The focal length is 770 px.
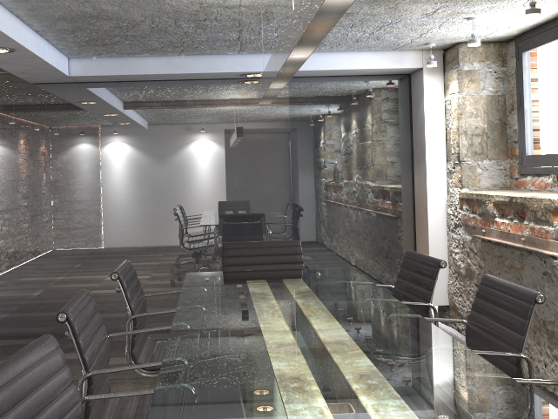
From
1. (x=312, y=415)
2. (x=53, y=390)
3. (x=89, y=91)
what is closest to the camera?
(x=312, y=415)

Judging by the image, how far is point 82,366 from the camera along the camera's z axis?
2.40 metres

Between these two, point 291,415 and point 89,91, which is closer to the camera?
point 291,415

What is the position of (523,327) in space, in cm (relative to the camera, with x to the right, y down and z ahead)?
(78, 38, 254)

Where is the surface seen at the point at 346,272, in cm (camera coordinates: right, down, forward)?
(36, 33, 412)

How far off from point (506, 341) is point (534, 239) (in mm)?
1841

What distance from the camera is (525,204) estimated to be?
4455mm

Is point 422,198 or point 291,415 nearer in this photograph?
point 291,415

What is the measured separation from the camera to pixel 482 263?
5.22 m

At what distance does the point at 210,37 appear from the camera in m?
5.01

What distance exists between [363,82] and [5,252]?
3.18 meters

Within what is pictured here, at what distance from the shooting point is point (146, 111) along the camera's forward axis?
6.15m

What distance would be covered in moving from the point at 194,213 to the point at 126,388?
1.93 meters

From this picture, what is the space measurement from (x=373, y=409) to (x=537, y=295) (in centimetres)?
100

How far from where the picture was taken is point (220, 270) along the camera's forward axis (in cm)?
626

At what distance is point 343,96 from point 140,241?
2.02m

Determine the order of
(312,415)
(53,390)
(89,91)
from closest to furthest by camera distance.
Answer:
(312,415)
(53,390)
(89,91)

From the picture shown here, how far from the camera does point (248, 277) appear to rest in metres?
4.01

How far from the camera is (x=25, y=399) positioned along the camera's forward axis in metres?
1.76

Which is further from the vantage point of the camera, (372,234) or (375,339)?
(372,234)

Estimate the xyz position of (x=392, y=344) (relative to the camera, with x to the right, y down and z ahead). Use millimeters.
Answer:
(346, 413, 2421)

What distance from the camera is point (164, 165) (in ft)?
20.3

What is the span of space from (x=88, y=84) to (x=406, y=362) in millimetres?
4563
